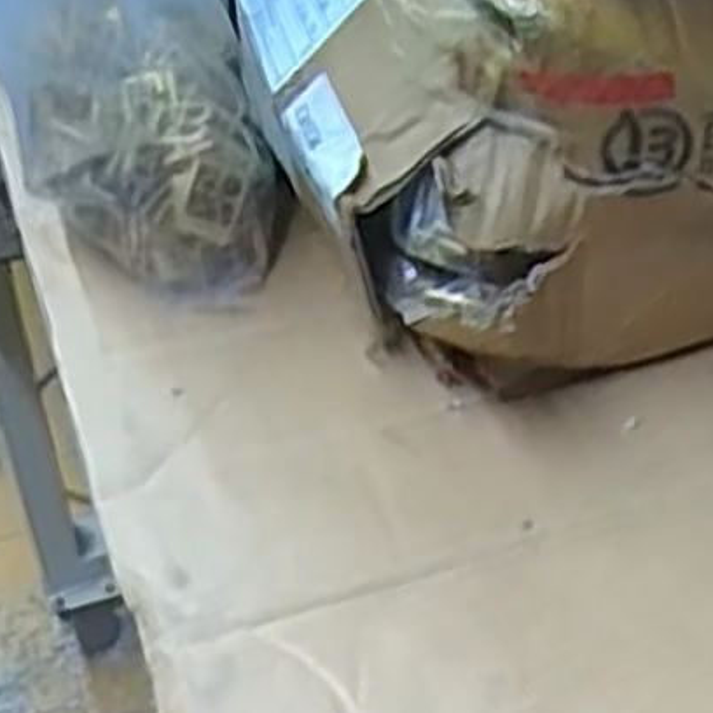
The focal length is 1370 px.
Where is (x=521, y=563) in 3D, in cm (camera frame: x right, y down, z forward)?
(5.7, 7.1, 46.8)

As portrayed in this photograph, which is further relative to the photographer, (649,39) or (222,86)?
(222,86)

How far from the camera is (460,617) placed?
449mm

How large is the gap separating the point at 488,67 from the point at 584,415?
5.45 inches

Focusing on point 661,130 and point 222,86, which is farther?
point 222,86

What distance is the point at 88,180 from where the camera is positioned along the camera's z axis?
0.574 metres

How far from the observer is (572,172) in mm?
470

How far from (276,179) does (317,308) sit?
69mm

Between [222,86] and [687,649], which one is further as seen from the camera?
[222,86]

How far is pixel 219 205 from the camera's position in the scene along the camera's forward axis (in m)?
0.559

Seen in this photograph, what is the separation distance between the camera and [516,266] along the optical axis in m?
0.483

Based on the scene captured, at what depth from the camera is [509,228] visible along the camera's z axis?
47.9 centimetres

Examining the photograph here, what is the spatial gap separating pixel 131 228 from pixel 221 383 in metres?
0.080

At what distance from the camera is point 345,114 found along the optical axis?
19.78 inches

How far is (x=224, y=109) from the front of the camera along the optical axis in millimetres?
600

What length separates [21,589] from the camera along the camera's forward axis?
4.543ft

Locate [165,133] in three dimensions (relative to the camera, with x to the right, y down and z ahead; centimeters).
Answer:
(-7.8, -9.2, 58.4)

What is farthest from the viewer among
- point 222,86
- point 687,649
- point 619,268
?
point 222,86

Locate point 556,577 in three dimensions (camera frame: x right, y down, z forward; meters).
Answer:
(0.068, 0.075, 0.460)

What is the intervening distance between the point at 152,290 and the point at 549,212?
18.3 cm

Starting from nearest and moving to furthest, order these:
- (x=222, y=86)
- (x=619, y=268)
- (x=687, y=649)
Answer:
(x=687, y=649) < (x=619, y=268) < (x=222, y=86)

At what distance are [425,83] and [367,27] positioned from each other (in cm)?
4.4

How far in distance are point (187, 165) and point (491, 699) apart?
256mm
